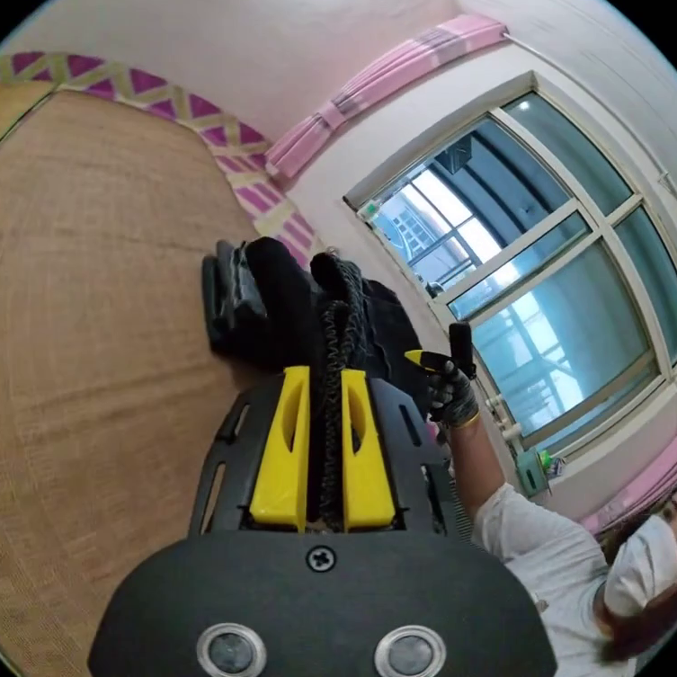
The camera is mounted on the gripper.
Question: What's the z-distance of the spot at <184, 514> from the camera?
Answer: 205 millimeters.

Question: Length of the straight line joining the spot at <184, 514> and the spot at <111, 324>?
Answer: 264 millimeters.

Question: Does the camera see the spot at <251, 320> from a shorter distance than the spot at <423, 315>?
Answer: Yes.

Question: distance from the spot at <310, 206> to the spot at <122, 368>?
Answer: 1537 millimeters.

